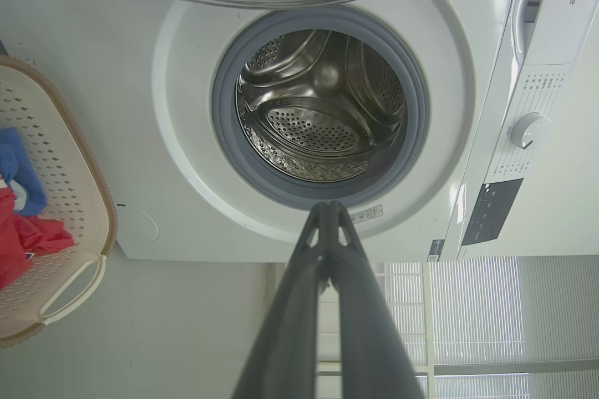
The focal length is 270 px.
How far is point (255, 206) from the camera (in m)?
0.52
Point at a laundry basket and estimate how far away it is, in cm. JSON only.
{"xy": [87, 222], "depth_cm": 42.1}
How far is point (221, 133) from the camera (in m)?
0.45
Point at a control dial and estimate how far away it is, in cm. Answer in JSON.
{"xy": [531, 131], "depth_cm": 42.0}
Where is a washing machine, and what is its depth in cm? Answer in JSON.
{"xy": [385, 115], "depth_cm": 43.4}
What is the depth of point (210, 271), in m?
1.03
